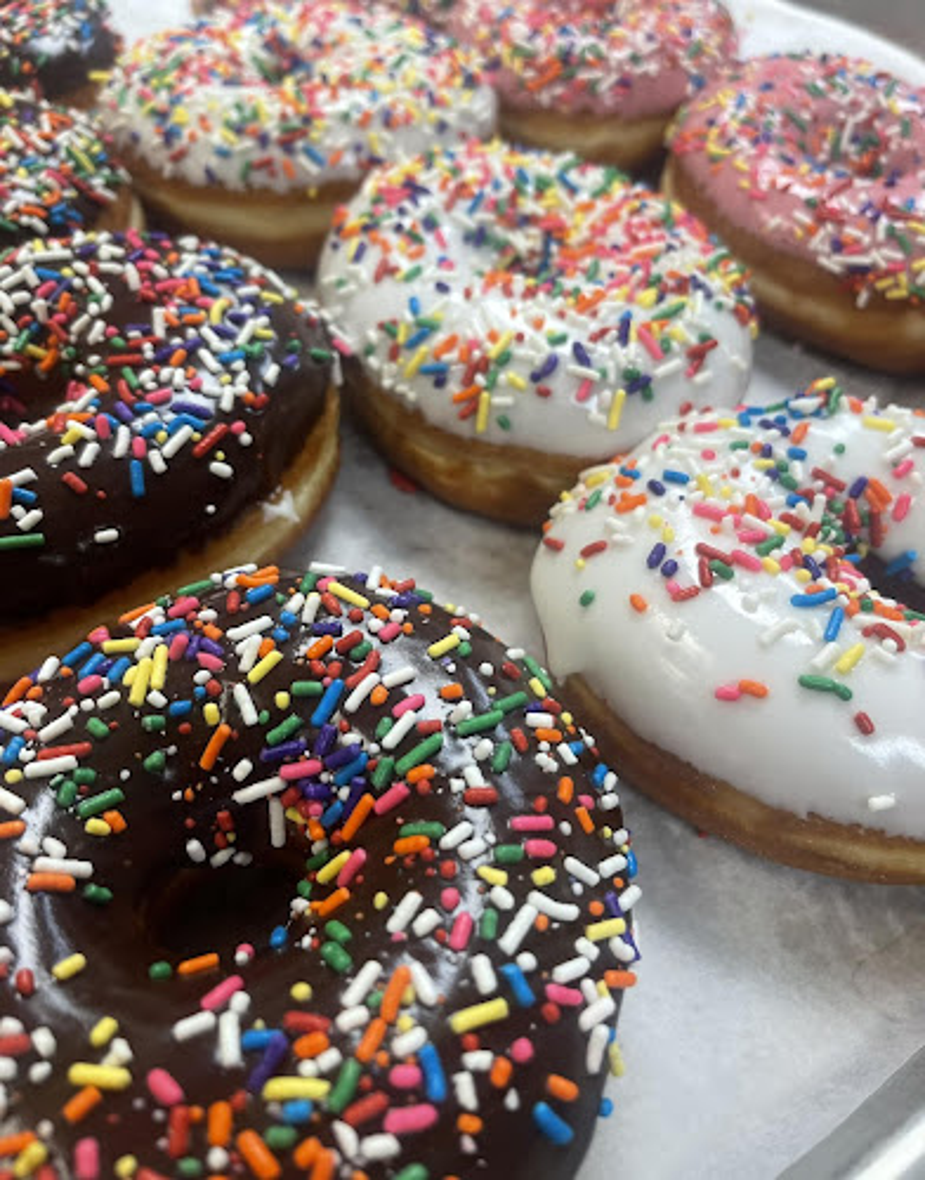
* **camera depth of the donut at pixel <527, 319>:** 31.7 centimeters
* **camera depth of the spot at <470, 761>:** 24.6 centimeters
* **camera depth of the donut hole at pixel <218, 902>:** 26.0 centimeters
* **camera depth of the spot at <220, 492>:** 28.7 centimeters
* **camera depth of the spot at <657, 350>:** 31.3 centimeters
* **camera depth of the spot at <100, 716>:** 24.9 centimeters
